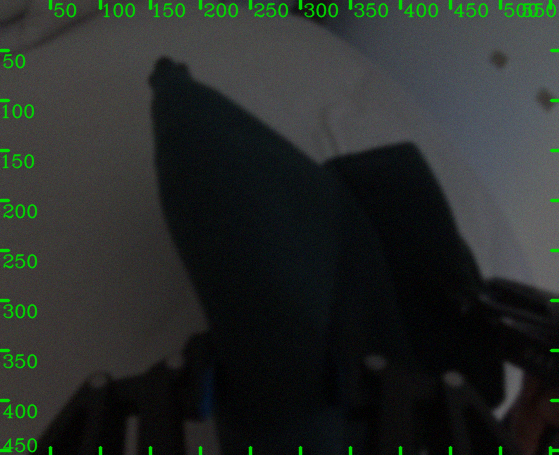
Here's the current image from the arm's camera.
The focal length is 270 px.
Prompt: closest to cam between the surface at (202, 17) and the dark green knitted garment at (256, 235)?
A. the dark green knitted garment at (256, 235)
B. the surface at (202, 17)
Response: A

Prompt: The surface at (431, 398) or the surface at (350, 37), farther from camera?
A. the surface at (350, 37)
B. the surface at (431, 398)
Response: A

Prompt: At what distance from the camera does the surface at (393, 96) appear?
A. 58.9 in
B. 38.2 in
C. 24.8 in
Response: C

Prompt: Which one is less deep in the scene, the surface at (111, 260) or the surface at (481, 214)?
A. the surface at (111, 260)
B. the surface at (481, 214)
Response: A

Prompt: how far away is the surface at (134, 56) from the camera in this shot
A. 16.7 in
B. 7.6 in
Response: A

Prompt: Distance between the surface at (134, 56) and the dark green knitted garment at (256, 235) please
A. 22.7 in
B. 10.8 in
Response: A

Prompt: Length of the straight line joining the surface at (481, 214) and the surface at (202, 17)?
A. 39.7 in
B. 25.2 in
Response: A

